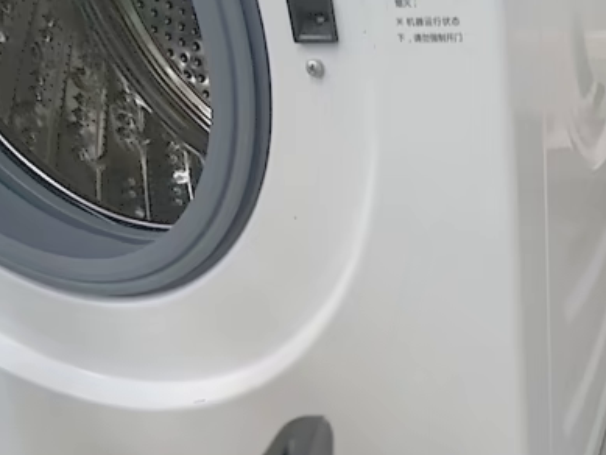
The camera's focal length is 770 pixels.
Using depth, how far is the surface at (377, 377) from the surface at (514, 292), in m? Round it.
0.10 m

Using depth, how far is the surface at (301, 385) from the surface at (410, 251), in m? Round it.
0.12 m

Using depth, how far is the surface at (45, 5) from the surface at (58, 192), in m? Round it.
0.19 m

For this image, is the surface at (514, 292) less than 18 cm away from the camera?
no

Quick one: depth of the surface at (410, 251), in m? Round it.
0.37 m

